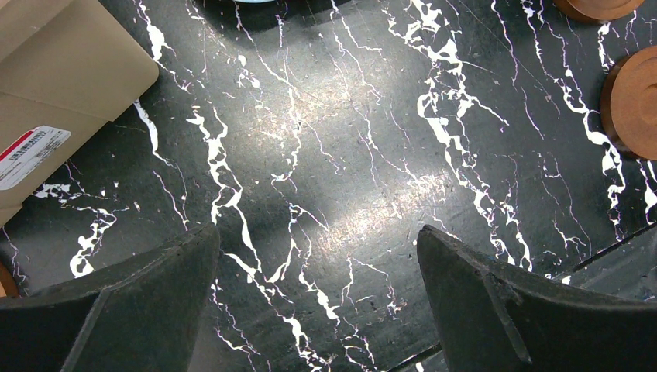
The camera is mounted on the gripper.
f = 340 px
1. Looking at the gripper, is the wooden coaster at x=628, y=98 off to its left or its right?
right
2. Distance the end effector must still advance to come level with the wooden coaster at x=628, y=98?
187mm
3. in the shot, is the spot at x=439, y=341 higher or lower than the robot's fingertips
lower
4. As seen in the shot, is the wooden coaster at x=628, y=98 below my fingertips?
no
